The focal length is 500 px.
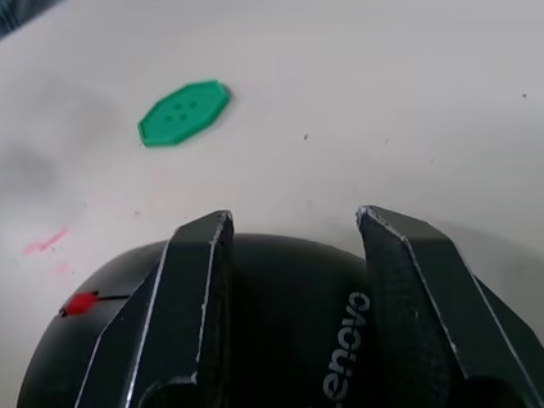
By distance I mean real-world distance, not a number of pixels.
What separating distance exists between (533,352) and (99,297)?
97 mm

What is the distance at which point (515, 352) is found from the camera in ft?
0.206

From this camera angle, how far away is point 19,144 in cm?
34.5

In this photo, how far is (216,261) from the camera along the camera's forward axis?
0.077 meters

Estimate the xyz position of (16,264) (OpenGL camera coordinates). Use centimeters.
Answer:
(-12.2, -2.9, -23.2)

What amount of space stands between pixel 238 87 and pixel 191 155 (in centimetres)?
5.5

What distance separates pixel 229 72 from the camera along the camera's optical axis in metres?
0.287

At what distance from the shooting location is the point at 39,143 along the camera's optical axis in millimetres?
332

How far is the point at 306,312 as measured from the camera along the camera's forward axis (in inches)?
3.58

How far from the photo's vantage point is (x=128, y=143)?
274mm

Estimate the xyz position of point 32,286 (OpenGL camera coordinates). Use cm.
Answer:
(-10.4, -3.6, -21.3)

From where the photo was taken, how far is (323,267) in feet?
0.331

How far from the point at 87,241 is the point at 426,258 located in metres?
0.180

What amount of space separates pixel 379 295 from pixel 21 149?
0.318 meters

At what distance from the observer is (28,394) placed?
0.373 feet

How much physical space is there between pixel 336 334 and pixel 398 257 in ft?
0.063

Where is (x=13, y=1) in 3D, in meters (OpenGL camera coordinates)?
(-0.424, 0.332, -0.790)

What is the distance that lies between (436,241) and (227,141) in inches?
6.43
